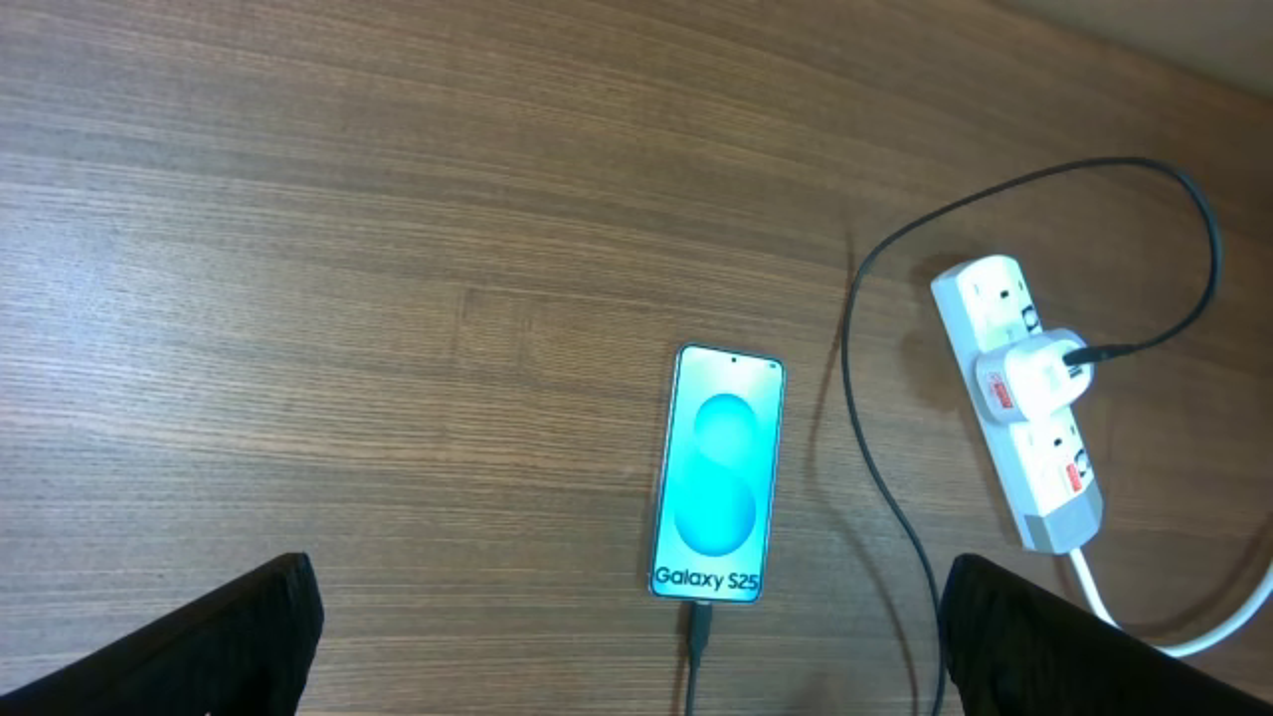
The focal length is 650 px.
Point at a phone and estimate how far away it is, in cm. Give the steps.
Pixel: (719, 480)
Edges: (703, 599), (733, 353)
Size in pixels = √((733 − 703)² + (599 − 353)²) = 248 px
Real size ≈ 14.5 cm
Depth = focal length × real size / size in pixels = 650 × 14.5 / 248 = 38.0 cm
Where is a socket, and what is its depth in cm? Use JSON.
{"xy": [987, 309], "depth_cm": 43.0}
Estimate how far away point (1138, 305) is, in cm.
51.1
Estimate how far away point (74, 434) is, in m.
0.295
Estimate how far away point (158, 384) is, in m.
0.307
